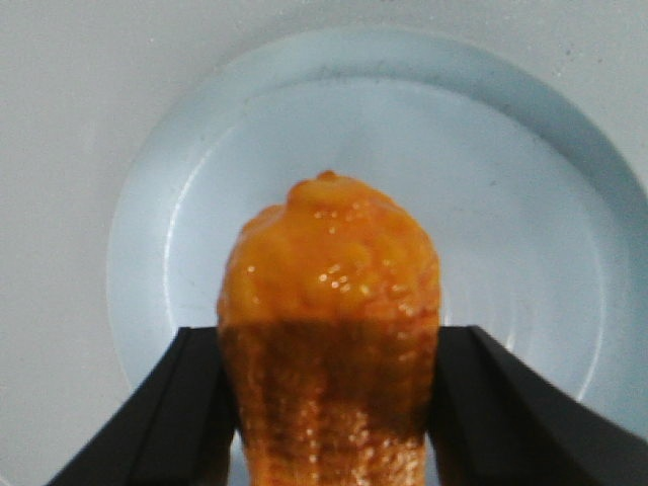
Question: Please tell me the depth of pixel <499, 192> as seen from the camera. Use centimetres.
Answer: The depth is 15.9 cm.

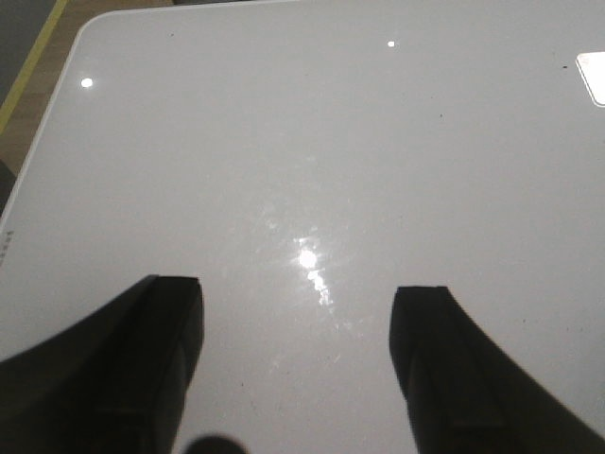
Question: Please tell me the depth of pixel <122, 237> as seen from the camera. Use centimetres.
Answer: The depth is 46.0 cm.

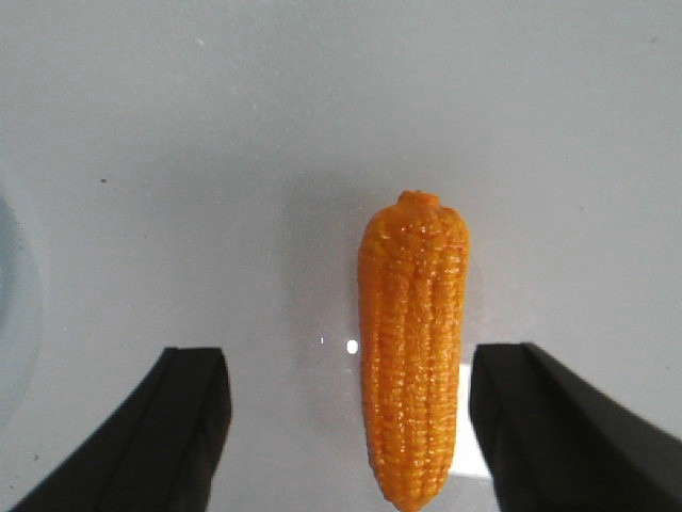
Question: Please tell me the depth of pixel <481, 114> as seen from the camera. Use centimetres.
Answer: The depth is 25.1 cm.

